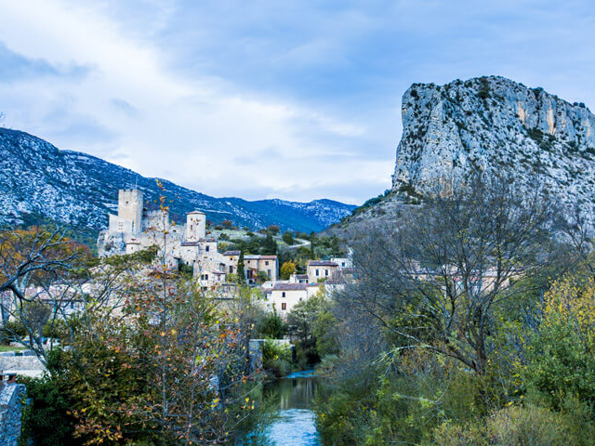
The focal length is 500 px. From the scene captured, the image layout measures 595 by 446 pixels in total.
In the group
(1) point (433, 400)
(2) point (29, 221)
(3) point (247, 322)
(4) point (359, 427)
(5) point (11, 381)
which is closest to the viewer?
(5) point (11, 381)

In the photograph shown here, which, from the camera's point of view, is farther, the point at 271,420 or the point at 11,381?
the point at 271,420

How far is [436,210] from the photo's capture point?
17.0 meters

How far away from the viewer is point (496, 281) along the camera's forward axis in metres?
15.4

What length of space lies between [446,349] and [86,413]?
446 inches

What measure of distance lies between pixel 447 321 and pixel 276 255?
6075cm

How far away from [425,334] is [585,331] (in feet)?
29.2

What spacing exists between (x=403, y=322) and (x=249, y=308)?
775 inches

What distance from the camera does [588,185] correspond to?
7784 centimetres

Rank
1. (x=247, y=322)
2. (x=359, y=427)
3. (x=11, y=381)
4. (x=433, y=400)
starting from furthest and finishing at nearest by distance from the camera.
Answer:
(x=247, y=322)
(x=359, y=427)
(x=433, y=400)
(x=11, y=381)

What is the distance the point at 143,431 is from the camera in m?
11.6

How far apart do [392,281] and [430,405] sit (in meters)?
4.24

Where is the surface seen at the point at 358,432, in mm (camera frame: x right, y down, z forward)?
(2350, 8083, 19141)

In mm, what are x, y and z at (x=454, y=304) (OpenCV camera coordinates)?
(5061, 2629, 15997)

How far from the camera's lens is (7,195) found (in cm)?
1055

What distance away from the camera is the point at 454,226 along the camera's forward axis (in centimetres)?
1607

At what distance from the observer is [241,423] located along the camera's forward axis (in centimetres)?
1820

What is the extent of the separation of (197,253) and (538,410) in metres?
65.4

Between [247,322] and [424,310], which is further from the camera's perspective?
[247,322]

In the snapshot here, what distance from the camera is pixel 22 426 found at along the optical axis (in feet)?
33.2

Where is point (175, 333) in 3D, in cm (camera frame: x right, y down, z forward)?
(-260, 235, 1062)

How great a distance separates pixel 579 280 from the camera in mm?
19696

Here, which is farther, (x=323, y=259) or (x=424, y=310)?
(x=323, y=259)
